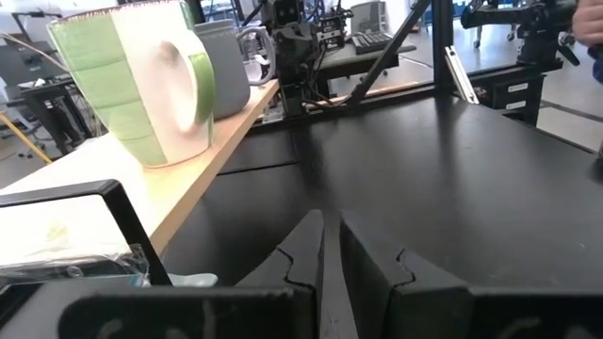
By how much, and which way, is the handle @ x=187, y=43 off to the side of the gripper? Reply in plain English. -> Should be 76 millimeters to the left.
Operator question: how far should I jog the arm left/right and up/down to center on the green mug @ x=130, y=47? Reply in plain English. -> Approximately 108 millimeters to the left and 64 millimeters up.
Using the camera on my hand, how far up or down is the handle @ x=187, y=43 from where I point? Reply in plain English. -> 65 millimeters up.
Project the fingertip-to-handle @ x=187, y=43 vector onto the approach axis: how long is it? Reply in plain English. -> 88 millimeters from the fingertips.
Distance from the jaw tips to the green mug along the approach axis? Reply in plain English. -> 87 millimeters.
